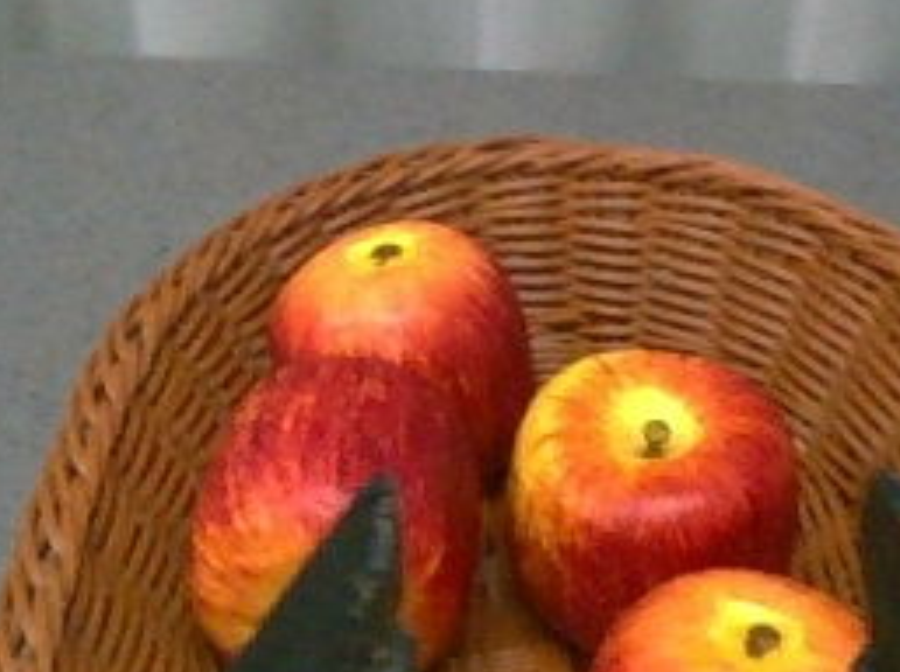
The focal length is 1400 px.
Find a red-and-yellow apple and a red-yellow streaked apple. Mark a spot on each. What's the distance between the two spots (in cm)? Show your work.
Red-and-yellow apple: at (649, 470), depth: about 30.9 cm
Red-yellow streaked apple: at (330, 425), depth: about 30.5 cm
Offset across the image: about 7.1 cm
Depth offset = 30.9 - 30.5 = 0.4 cm
Total distance = sqrt(offset across the image^2 + depth offset^2) = sqrt(7.1^2 + 0.4^2) = 7.1 cm
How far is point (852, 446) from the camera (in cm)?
38.7
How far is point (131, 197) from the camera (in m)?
0.548
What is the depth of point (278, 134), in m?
0.595
